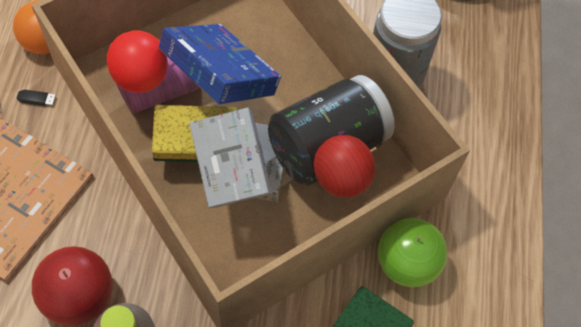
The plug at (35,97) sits 38 inches from the camera.
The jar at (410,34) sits 34 inches from the camera.
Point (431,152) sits 35 inches from the camera.
